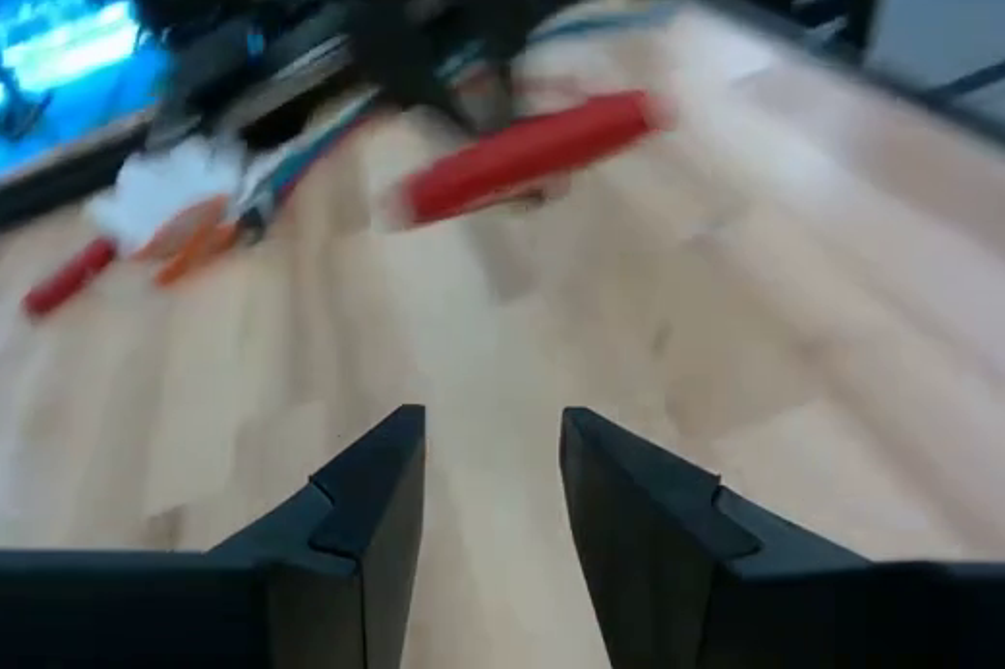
How far does the red handle near [555, 144] extend at its longest in cm? Roughly is fine. Answer in JSON.
Answer:
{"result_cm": 7}
the depth at the red handle near [555, 144] in cm? Roughly is fine. Answer in JSON.
Answer:
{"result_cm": 17}
